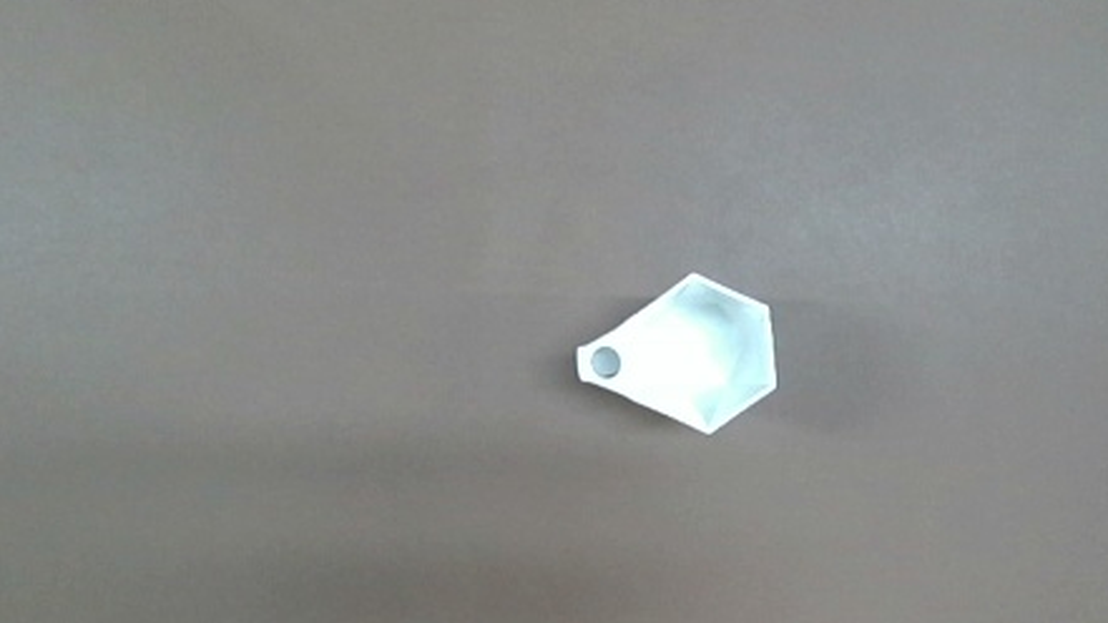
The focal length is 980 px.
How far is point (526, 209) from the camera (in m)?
0.61
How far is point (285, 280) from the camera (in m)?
0.62
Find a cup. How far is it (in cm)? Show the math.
Pixel: (697, 352)
Edges: (627, 322), (774, 386)
Size in pixels = √((774 − 627)² + (386 − 322)²) = 160 px
Actual size ≈ 9.7 cm
Depth = focal length × actual size / size in pixels = 980 × 9.7 / 160 = 59.4 cm
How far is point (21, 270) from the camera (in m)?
0.62
